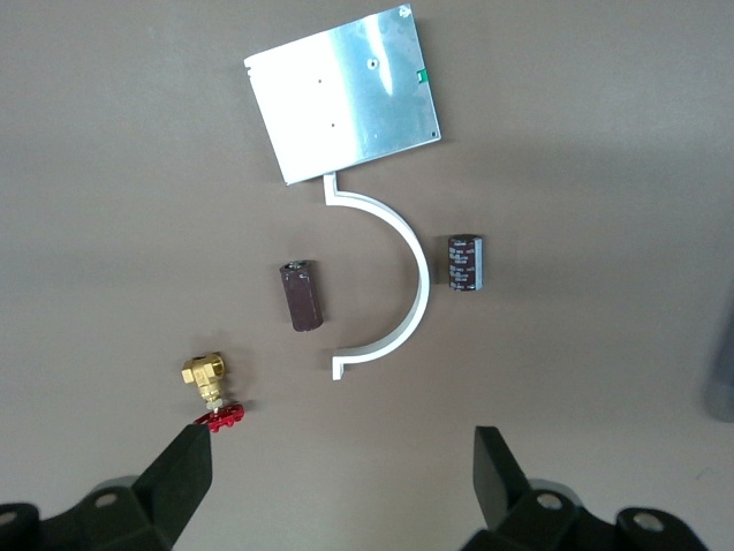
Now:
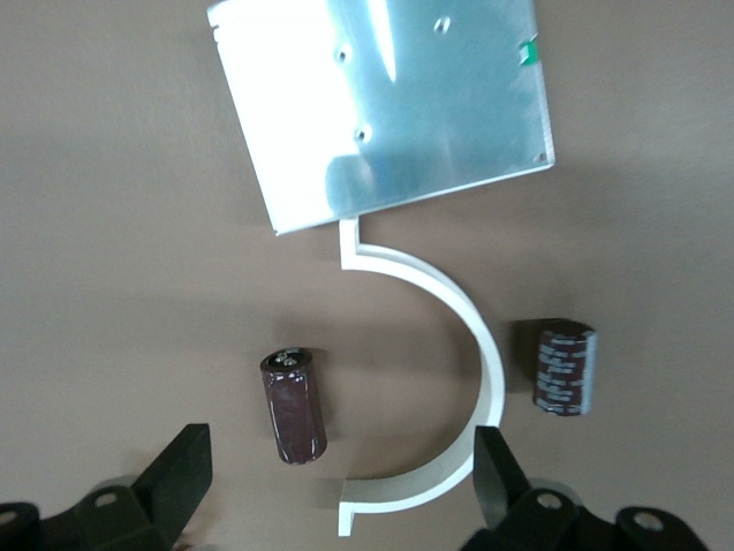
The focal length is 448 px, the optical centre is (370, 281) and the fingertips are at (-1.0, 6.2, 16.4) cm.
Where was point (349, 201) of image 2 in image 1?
[328, 164]
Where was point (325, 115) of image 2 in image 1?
[313, 114]
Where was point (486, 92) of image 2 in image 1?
[400, 99]
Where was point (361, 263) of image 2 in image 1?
[338, 201]
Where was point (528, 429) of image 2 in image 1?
[446, 305]
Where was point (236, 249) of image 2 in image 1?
[261, 198]
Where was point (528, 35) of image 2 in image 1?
[420, 66]
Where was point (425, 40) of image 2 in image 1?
[364, 72]
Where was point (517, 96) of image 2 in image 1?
[418, 100]
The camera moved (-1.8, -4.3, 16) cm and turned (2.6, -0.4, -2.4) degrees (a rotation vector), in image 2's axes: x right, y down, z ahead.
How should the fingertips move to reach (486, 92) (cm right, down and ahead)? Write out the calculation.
Same point in image 1: (400, 99)
Lens distortion: small
Corrected for the turn = (400, 99) rotated by (-2.6, 0.4, 2.4) degrees = (410, 124)
Shift in x = 410 - 486 = -76 px
Pixels from centre = 410 - 370 = 40 px
Depth = (focal length * move right - pixels from centre * move ahead) / shift = (448 * (-1.8) - 40 * 16) / (-76) = (-806.4 - 640) / (-76) = -1446.4 / (-76) = 19.0 cm
Right of the camera = (x - centre x) * depth / focal length = (486 - 370) * 19.0 / 448 = 4.9 cm
Down from the camera = (y - centre y) * depth / focal length = (92 - 281) * 19.0 / 448 = -8.0 cm
From the fingertips = (right, down, depth) - fingertips = (4.9, -8.0, 19.0) - (-1.0, 6.2, 16.4) = (5.9, -14.2, 2.6) cm
Between the fingers? no
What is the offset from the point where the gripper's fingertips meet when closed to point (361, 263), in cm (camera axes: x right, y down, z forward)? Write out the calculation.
Same point in image 1: (338, 201)
Lens distortion: small
Corrected for the turn = (338, 201) rotated by (-2.6, 0.4, 2.4) degrees = (344, 221)
Shift in y = 221 - 263 = -42 px
Pixels from centre = 221 - 281 = -60 px
Depth = (focal length * move down - pixels from centre * move ahead) / shift = (448 * (-4.3) - (-60) * 16) / (-42) = (-1926.4 - (-960)) / (-42) = -966.4 / (-42) = 23.0 cm
Right of the camera = (x - centre x) * depth / focal length = (361 - 370) * 23.0 / 448 = -0.5 cm
Down from the camera = (y - centre y) * depth / focal length = (263 - 281) * 23.0 / 448 = -0.9 cm
From the fingertips = (right, down, depth) - fingertips = (-0.5, -0.9, 23.0) - (-1.0, 6.2, 16.4) = (0.5, -7.1, 6.6) cm
Between the fingers? no
